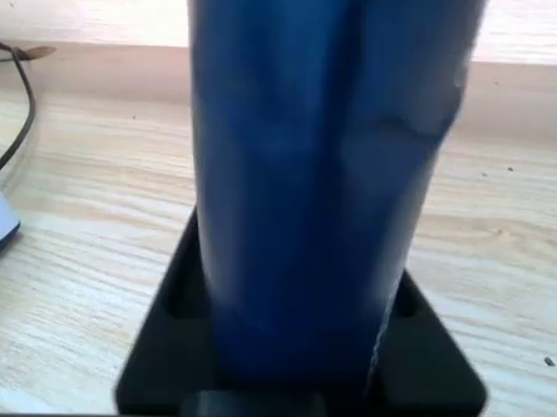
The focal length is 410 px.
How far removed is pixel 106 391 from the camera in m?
0.15

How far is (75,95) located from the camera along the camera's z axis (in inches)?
14.37

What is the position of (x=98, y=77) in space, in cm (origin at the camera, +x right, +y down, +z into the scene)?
(-18.0, -13.1, 39.3)

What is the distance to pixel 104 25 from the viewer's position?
44.4 cm

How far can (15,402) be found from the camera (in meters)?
0.15

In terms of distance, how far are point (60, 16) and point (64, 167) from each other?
28.1 centimetres

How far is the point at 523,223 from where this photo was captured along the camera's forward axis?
0.21 metres

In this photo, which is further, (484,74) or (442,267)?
(484,74)

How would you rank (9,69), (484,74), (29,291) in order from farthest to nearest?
(9,69), (484,74), (29,291)

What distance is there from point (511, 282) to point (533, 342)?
0.096 ft

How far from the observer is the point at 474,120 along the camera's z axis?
0.29 meters

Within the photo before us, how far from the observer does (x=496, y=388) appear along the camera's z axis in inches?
6.04

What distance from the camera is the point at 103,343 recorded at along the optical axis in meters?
0.17

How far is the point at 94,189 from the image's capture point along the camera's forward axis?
0.25 meters

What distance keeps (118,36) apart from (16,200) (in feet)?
0.90

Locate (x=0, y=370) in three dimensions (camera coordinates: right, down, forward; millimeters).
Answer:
(-117, 68, 162)

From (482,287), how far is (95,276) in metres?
0.18

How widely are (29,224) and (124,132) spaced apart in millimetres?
108

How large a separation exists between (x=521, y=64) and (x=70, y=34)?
1.532 ft

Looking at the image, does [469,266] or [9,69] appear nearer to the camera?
[469,266]

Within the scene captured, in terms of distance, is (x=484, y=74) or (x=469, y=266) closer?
(x=469, y=266)

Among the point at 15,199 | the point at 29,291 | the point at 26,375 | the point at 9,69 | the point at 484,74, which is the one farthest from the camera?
the point at 9,69

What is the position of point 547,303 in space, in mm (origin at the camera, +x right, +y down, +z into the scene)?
(112, 40, 179)
